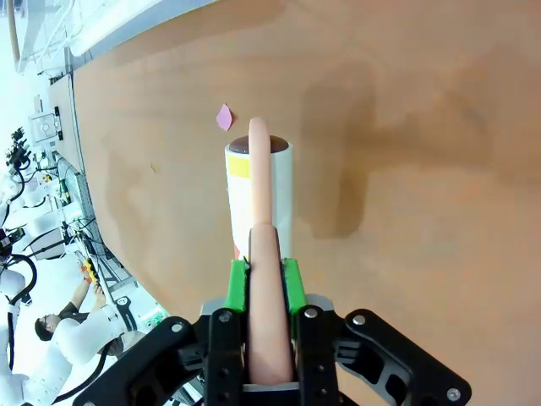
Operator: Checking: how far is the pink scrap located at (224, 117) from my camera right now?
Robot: 0.309m
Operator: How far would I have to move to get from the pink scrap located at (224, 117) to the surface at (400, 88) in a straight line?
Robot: 0.187m
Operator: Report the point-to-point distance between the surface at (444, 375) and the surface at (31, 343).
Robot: 3.915m
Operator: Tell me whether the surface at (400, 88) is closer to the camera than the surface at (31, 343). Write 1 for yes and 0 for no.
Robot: 1
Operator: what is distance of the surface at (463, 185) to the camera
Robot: 0.171m
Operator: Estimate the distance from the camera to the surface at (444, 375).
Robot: 0.075m
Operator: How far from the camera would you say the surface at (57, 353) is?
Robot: 0.735m
